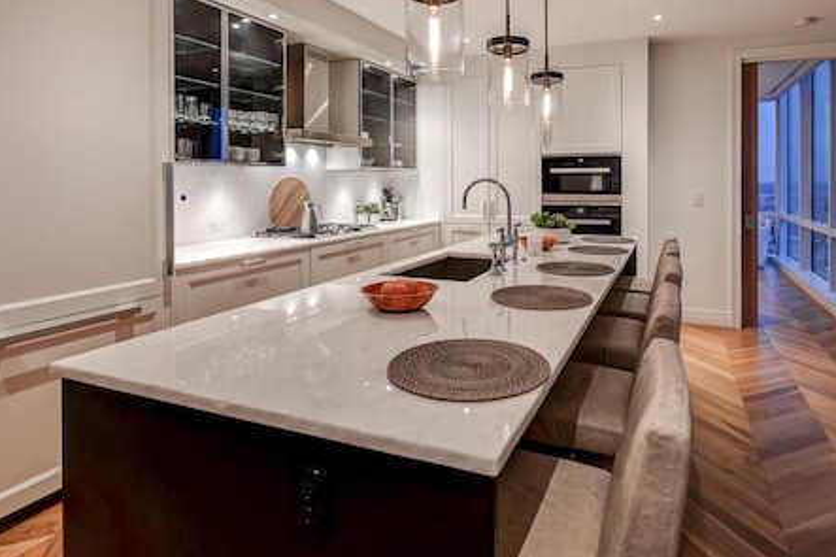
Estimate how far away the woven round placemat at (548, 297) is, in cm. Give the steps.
Opposite edges: (491, 297), (593, 298)
True size ~ 36.5 cm
Apparent size = sqrt((593 - 491)**2 + (298 - 297)**2) = 102 px
Focal length ~ 530 px
Depth = focal length * true size / apparent size = 530 * 36.5 / 102 = 189.7 cm
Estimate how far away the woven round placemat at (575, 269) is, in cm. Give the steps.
Opposite edges: (536, 268), (613, 269)
True size ~ 35.5 cm
Apparent size = sqrt((613 - 536)**2 + (269 - 268)**2) = 77 px
Depth = focal length * true size / apparent size = 530 * 35.5 / 77 = 244.4 cm
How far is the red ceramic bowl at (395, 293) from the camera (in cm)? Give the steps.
Opposite edges: (361, 290), (437, 290)
True size ~ 24.4 cm
Apparent size = 437 - 361 = 76 px
Depth = focal length * true size / apparent size = 530 * 24.4 / 76 = 170.2 cm
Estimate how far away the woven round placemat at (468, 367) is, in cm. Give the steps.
Opposite edges: (386, 371), (551, 371)
True size ~ 36.3 cm
Apparent size = 551 - 386 = 165 px
Depth = focal length * true size / apparent size = 530 * 36.3 / 165 = 116.6 cm
